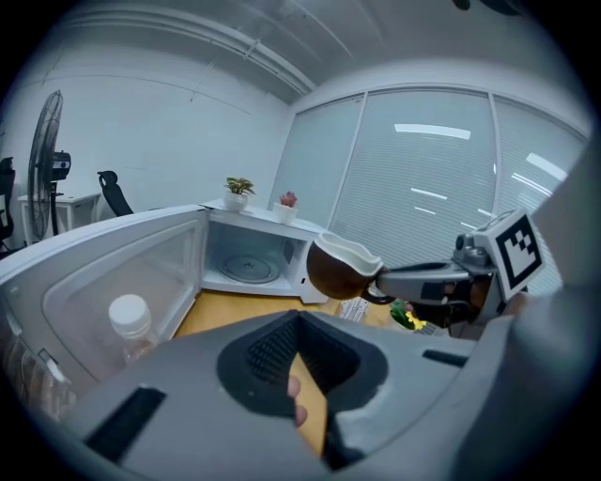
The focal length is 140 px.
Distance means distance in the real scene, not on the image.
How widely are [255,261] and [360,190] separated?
3.127 ft

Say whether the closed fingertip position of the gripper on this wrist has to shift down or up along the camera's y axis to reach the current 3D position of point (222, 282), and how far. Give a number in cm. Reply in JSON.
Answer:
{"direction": "down", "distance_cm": 7.0}

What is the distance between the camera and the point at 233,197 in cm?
30.1

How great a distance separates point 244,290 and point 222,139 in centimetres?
194.3

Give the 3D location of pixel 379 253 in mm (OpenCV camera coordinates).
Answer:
(570, 91, 914)

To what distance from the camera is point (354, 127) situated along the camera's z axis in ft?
3.508

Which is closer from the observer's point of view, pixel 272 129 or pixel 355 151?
pixel 355 151

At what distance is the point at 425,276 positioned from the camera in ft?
0.373

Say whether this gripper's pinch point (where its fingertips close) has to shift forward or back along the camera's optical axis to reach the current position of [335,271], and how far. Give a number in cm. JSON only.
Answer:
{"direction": "forward", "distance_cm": 5.0}

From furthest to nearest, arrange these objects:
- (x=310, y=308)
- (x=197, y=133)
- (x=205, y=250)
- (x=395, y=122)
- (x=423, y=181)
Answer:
(x=197, y=133), (x=395, y=122), (x=423, y=181), (x=310, y=308), (x=205, y=250)

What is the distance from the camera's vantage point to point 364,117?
0.992 meters

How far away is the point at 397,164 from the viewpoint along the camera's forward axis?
83.1cm

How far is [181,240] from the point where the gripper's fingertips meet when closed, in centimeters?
26.2

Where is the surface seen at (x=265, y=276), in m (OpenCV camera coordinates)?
(-0.119, 0.130, 0.487)

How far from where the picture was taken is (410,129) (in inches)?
28.73

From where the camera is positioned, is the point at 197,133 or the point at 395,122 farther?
the point at 197,133

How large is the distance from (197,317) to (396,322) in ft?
1.794

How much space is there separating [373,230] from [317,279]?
3.100ft

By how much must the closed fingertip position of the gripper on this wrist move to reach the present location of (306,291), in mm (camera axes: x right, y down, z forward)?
(19, 122, 354)

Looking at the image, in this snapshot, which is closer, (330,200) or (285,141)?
(330,200)

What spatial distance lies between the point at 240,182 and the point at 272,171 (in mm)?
1842

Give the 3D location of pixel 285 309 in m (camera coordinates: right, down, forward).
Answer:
(-0.041, 0.221, 0.423)

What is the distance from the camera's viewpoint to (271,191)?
6.500 ft

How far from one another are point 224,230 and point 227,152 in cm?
156.5

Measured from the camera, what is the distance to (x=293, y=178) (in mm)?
1652

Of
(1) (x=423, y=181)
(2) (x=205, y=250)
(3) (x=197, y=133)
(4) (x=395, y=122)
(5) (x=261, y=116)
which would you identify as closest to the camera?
(2) (x=205, y=250)

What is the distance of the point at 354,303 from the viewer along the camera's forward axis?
0.439 m
